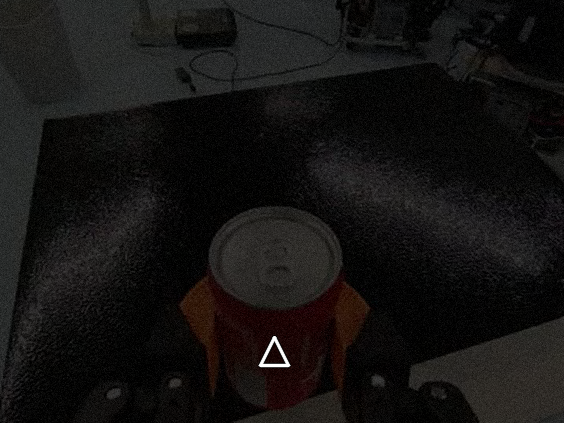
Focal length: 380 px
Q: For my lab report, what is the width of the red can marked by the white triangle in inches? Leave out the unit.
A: 2.0
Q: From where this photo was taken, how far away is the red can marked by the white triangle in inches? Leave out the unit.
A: 6.6
